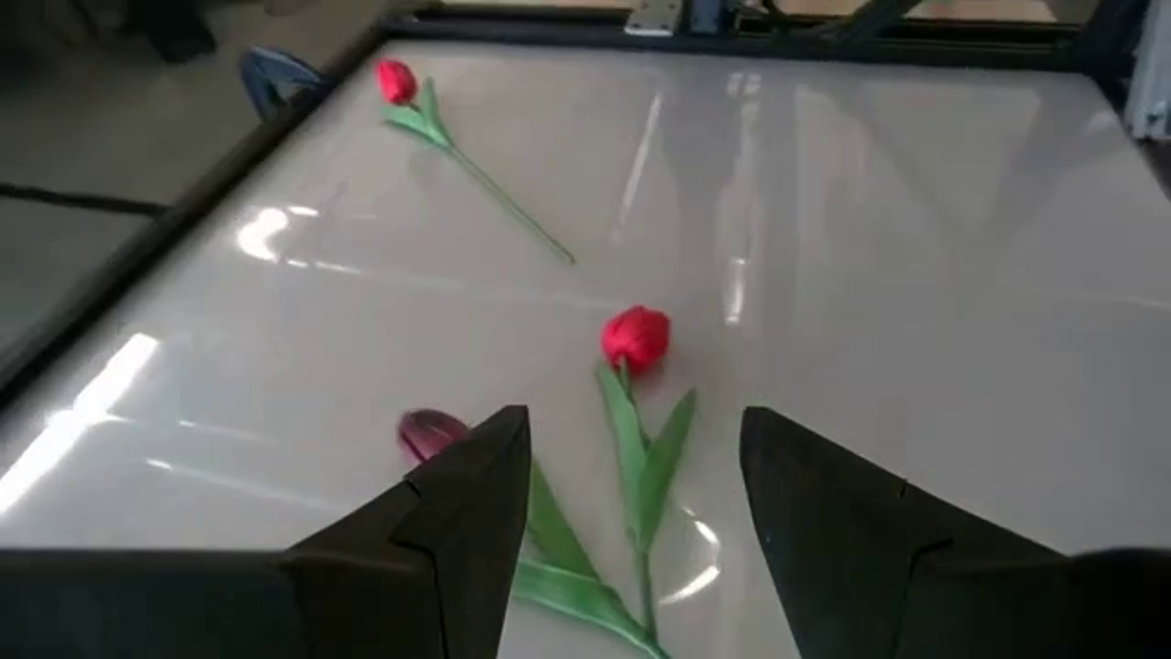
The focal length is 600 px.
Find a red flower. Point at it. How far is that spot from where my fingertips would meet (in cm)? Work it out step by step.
Where the fingertips would meet: pixel (644, 438), depth ≈ 11.0 cm
Red flower: pixel (635, 339), depth ≈ 34.0 cm
Ahead = object depth - fingertip depth = 34.0 - 11.0 = 23.0 cm
Right of the fingertips ≈ 1.7 cm
Down from the fingertips ≈ -1.6 cm
Straight-line distance = √(ahead² + right² + down²) = √(23.0² + 1.7² + (-1.6)²) = 23.1 cm
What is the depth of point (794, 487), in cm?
8.4
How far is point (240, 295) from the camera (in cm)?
41.5
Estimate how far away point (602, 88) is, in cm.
57.6
